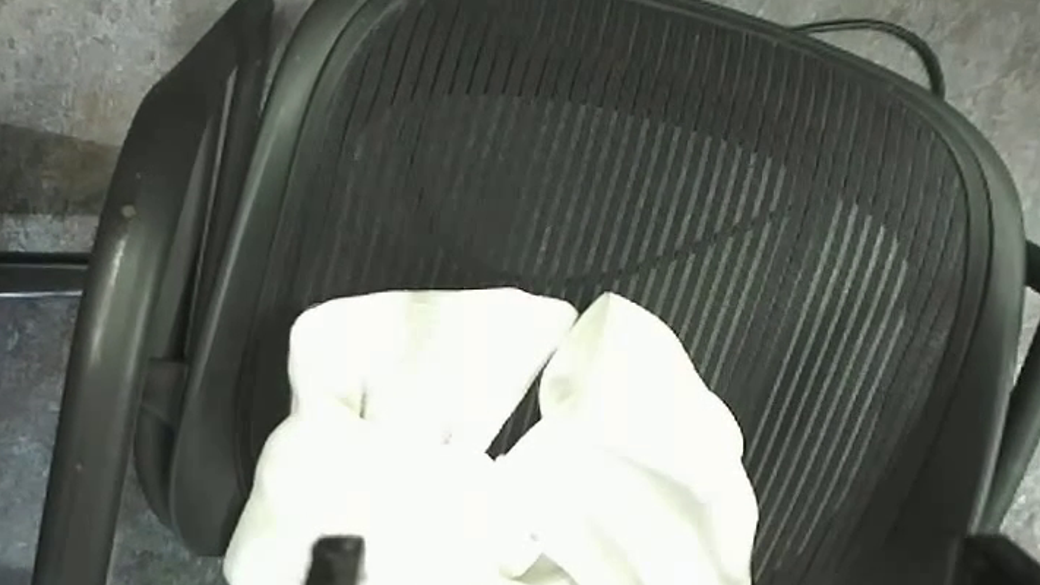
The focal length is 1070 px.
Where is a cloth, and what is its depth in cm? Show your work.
Location: (560, 552)
Edge pixels: (268, 439), (755, 521)
Apparent size = sqrt((755 - 268)**2 + (521 - 439)**2) = 494 px
Actual size ~ 30.5 cm
Distance = focal length * actual size / apparent size = 1070 * 30.5 / 494 = 66.1 cm
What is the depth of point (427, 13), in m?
0.634
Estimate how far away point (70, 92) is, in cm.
107.4
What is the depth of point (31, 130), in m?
1.083
